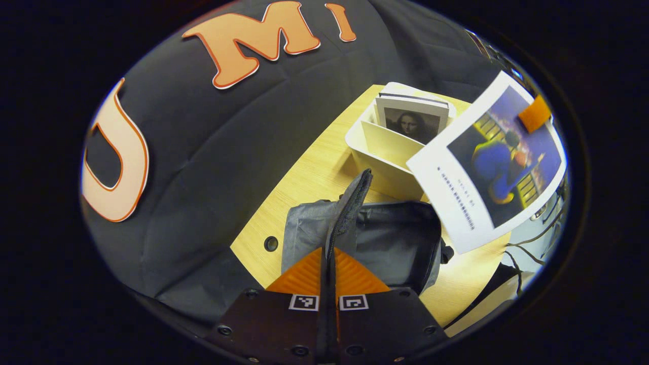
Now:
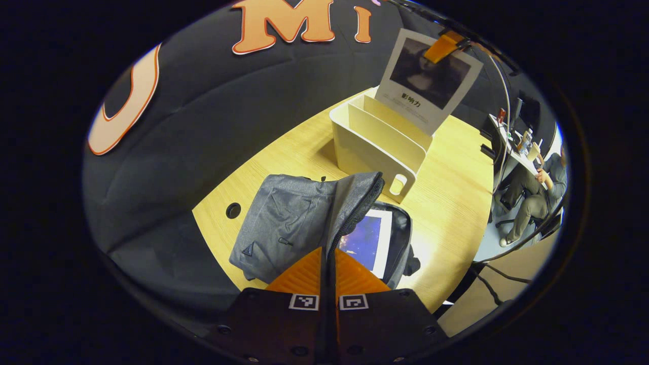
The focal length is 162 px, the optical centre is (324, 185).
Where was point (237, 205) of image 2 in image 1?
[273, 238]
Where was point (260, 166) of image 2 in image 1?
[286, 196]
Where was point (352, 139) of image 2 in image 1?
[375, 162]
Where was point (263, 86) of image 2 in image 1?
[265, 116]
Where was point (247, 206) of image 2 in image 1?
[282, 239]
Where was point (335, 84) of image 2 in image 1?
[337, 93]
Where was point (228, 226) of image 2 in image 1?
[269, 258]
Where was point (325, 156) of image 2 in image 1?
[349, 175]
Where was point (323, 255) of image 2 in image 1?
on the gripper
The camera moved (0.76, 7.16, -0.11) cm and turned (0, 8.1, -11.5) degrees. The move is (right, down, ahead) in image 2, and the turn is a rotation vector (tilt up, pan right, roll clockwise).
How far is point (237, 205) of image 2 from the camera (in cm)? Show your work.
Same point in image 1: (273, 238)
Lens distortion: too large to triangulate
Depth ≈ 40.9 cm
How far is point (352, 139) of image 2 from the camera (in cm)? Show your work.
Same point in image 1: (375, 162)
Lens distortion: too large to triangulate
Depth ≈ 29.7 cm
